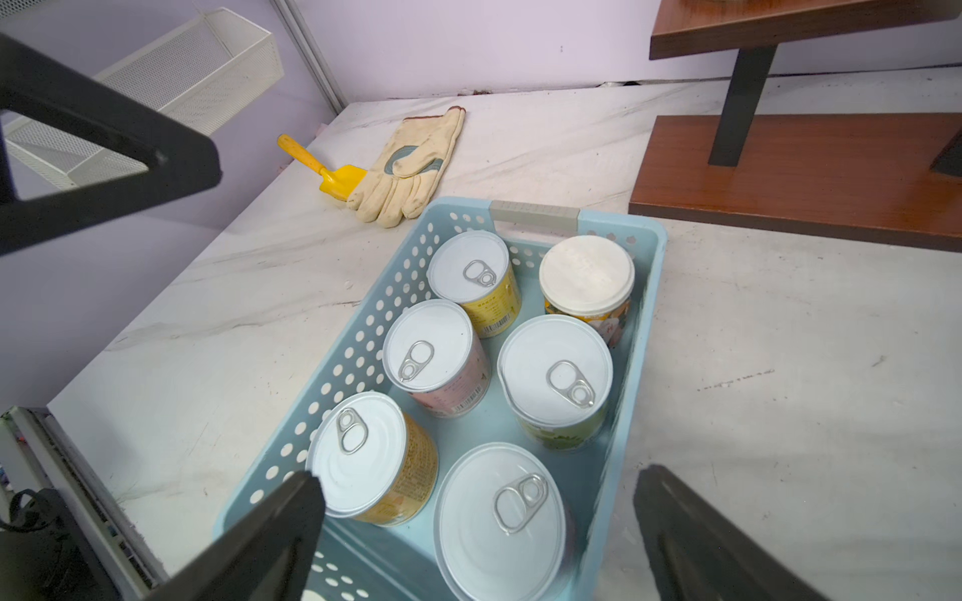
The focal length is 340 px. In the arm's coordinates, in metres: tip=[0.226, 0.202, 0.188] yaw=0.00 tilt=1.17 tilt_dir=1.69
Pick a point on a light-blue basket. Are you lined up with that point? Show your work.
Light-blue basket: pixel (354, 354)
Where the gripper would land if lowered vertically: (536, 536)
Error right in the picture ≈ -0.134 m
Error up in the picture ≈ 0.119 m
Picture right, in the arm's axes = (cos(yaw), sin(yaw)) = (cos(0.00), sin(0.00)) = (1.000, 0.000)
Picture up, in the arm's axes = (-sin(yaw), cos(yaw)) = (0.000, 1.000)
Move = error right × picture right + error up × picture up = -0.134 × (1.000, 0.000) + 0.119 × (0.000, 1.000) = (-0.134, 0.119) m
Goal = tip + move = (0.226, 0.202) + (-0.134, 0.119) = (0.092, 0.321) m
Distance to move = √((-0.134)² + 0.119²) = 0.179 m
Lined up (within 0.02 m)? 0.179 ≥ 0.02, so no
